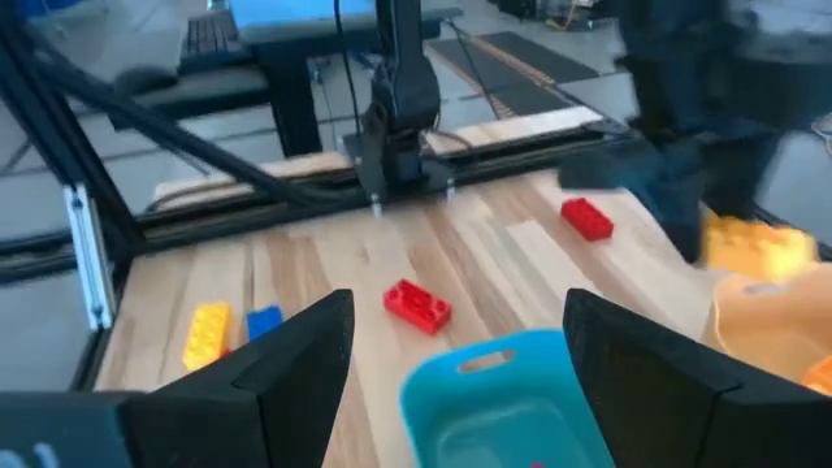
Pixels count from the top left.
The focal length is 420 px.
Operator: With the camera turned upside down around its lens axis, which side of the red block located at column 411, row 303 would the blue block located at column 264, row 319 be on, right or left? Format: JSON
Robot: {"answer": "right"}
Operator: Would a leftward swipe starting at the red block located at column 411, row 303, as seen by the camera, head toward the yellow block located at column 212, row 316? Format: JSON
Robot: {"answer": "yes"}
